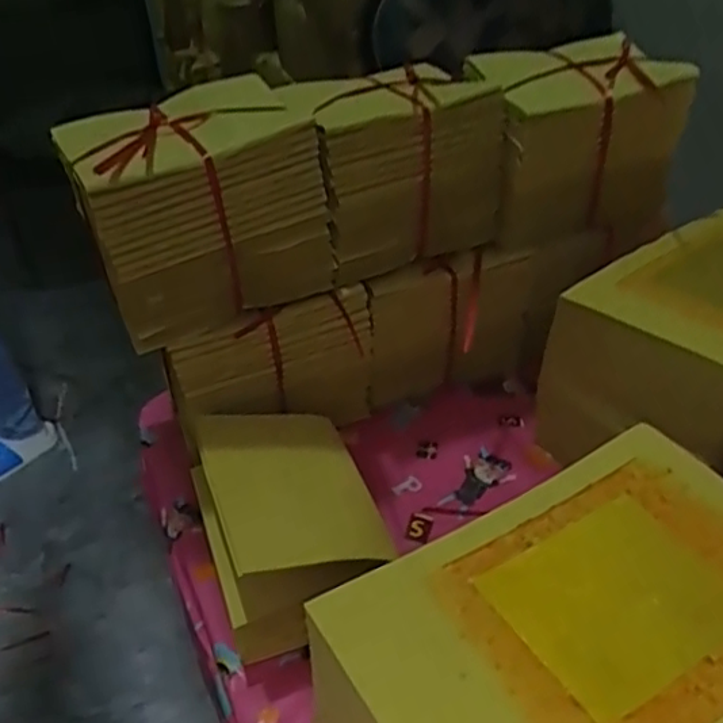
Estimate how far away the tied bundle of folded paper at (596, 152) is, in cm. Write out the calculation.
Edge pixels: (497, 242), (697, 68)
Real span ≈ 23.6 cm
Span in the image = √((697 − 497)² + (242 − 68)²) = 265 px
Focal length ≈ 760 px
Distance from the camera = focal length × real span / span in the image = 760 × 23.6 / 265 = 67.7 cm
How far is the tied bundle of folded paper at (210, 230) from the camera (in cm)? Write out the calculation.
Edge pixels: (82, 212), (316, 129)
Real span ≈ 18.3 cm
Span in the image = √((316 − 82)² + (212 − 129)²) = 248 px
Distance from the camera = focal length × real span / span in the image = 760 × 18.3 / 248 = 56.1 cm
